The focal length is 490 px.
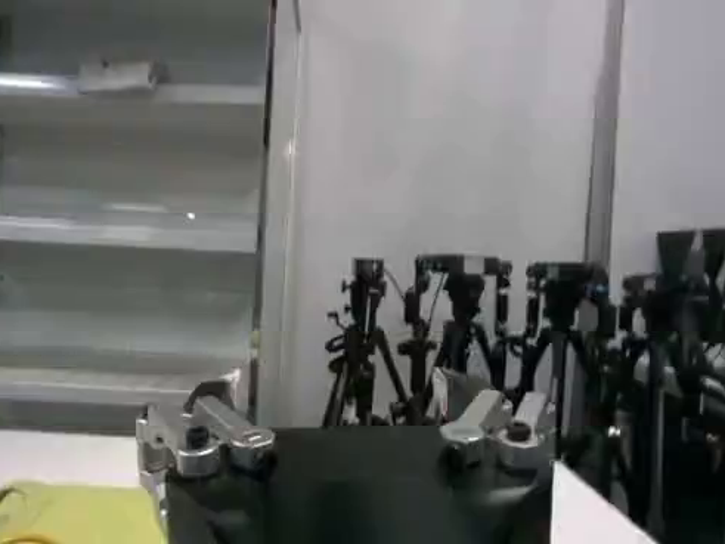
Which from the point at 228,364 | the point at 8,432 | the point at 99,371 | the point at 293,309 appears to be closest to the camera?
the point at 8,432

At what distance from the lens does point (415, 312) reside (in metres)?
1.238

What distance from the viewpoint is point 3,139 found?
1.431 m

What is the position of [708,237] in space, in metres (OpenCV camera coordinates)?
(1.020, -0.102, 1.505)

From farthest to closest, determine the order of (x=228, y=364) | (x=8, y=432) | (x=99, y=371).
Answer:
(x=228, y=364), (x=99, y=371), (x=8, y=432)

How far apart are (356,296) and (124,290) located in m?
0.727

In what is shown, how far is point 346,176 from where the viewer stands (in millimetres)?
1678

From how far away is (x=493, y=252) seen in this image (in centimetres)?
173.1

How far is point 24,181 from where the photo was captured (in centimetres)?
143.9

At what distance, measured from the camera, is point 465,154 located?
67.81 inches

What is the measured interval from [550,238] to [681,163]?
53.3cm

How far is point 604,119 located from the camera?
69.34 inches

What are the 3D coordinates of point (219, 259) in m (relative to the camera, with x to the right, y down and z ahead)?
(-0.433, -0.037, 1.451)

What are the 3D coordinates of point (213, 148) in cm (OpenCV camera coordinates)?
(-46.4, -38.2, 149.6)

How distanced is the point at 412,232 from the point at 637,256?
2.609 ft

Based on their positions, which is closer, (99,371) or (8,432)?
(8,432)

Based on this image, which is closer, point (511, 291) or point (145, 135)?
point (145, 135)

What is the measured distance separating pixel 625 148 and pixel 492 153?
0.467 m

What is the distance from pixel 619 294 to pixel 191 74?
63.43 inches

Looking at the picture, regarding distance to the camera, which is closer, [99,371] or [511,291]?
[99,371]

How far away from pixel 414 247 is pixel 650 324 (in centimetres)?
72.6

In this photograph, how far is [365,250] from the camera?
1.682 meters

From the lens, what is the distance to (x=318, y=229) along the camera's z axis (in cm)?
166.3
